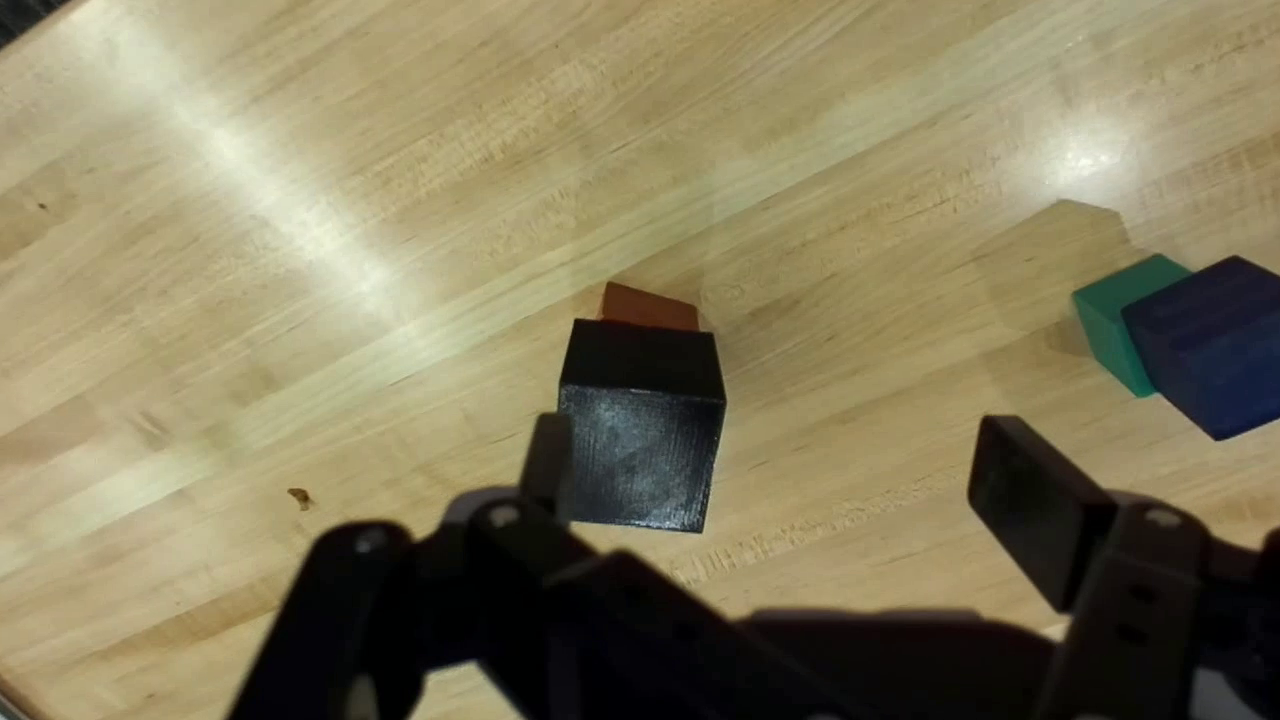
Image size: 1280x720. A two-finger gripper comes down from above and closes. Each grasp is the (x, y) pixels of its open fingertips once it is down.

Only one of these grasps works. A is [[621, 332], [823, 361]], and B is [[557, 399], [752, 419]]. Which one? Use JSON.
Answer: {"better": "B", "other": "slips"}

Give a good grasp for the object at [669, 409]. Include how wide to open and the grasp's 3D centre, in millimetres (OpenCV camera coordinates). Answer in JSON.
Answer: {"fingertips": [[572, 417], [735, 430]], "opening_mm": 72, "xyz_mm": [6, 28, 325]}

